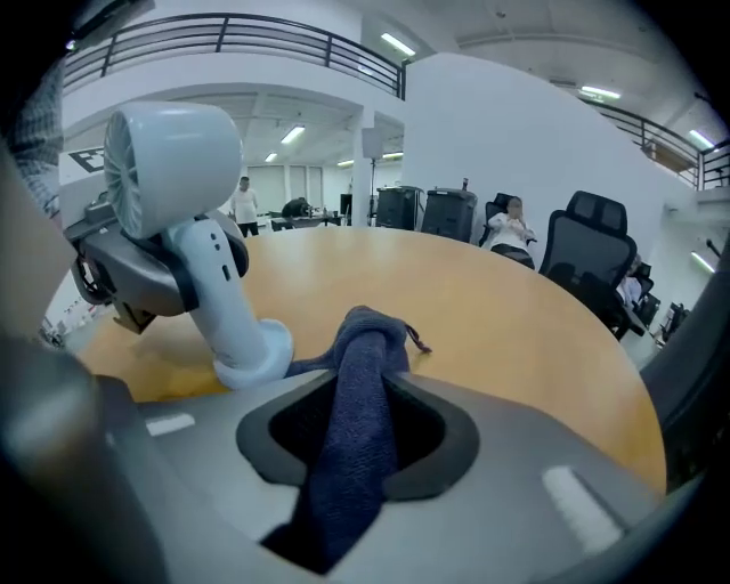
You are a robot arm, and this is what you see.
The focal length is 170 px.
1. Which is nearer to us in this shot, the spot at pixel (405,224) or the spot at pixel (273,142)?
spot at pixel (405,224)
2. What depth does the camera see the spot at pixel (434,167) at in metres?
2.00
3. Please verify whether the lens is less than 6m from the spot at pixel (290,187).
Yes
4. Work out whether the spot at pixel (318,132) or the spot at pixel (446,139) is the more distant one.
spot at pixel (318,132)
